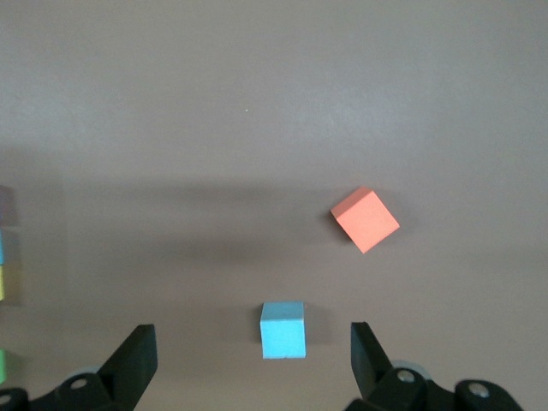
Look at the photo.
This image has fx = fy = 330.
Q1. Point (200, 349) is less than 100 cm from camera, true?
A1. Yep

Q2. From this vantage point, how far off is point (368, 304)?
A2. 51.2 cm

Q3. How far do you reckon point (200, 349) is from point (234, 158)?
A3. 31.7 cm

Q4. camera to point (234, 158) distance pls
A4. 48.1 cm

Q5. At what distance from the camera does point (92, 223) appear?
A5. 51.0 cm

